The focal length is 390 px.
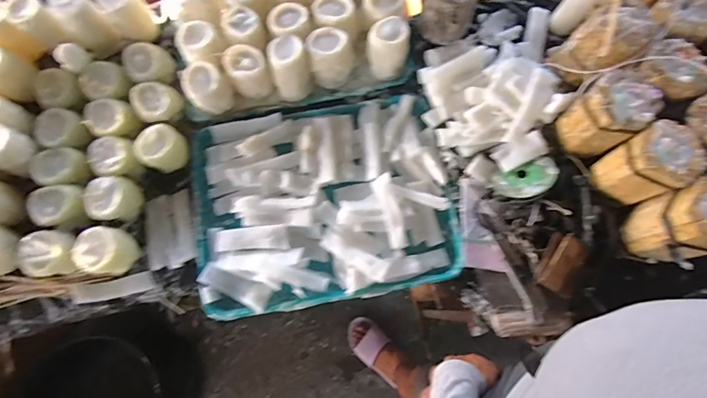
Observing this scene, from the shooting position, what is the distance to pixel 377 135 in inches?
27.87

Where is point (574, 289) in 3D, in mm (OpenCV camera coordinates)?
(332, 136, 593)

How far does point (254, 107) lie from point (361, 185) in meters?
0.244

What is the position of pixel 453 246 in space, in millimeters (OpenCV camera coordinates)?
(170, 80, 670)

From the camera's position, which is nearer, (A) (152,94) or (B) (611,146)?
(B) (611,146)

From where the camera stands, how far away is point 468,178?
65.3cm

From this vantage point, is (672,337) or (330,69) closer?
(672,337)

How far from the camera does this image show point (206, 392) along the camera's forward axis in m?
1.192

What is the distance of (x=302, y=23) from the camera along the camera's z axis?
0.668 m

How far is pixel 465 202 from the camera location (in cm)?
65.0

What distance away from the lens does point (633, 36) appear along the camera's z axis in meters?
0.567

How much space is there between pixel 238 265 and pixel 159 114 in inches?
11.92

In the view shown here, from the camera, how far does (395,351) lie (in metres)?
1.222

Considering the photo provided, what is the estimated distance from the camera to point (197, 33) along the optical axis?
669 millimetres

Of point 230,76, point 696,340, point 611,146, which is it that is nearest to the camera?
point 696,340

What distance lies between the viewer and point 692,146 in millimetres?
532

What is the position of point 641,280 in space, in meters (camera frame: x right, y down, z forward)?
(0.459, 0.130, 0.628)

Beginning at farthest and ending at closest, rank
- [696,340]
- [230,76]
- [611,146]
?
1. [230,76]
2. [611,146]
3. [696,340]

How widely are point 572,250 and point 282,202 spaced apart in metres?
0.458

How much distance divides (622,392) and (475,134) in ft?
1.497

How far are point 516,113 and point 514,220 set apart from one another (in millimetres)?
170

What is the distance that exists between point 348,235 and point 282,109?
0.263 m
